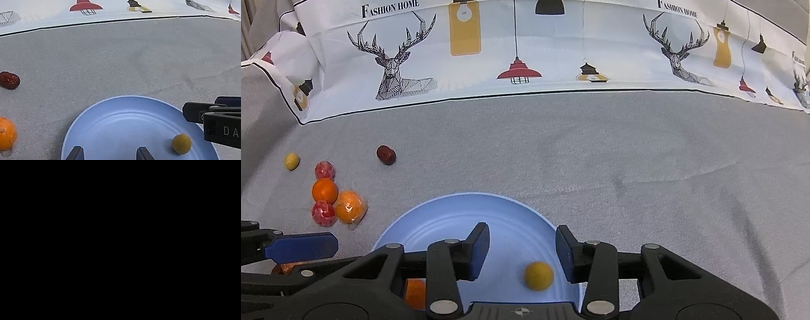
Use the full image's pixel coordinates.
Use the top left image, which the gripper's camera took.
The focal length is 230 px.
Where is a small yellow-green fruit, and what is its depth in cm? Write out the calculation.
Pixel: (181, 143)
Edge pixels: (174, 151), (189, 136)
Size in the image = √((189 − 174)² + (151 − 136)²) = 21 px
Actual size ≈ 2.7 cm
Distance = focal length × actual size ÷ size in the image = 230 × 2.7 ÷ 21 = 29.6 cm
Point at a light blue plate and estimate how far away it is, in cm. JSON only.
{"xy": [124, 119], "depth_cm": 30.3}
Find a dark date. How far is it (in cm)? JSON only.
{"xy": [8, 80], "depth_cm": 29.3}
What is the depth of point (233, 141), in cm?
12.8
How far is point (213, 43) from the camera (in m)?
0.519
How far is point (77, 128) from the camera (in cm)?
26.2
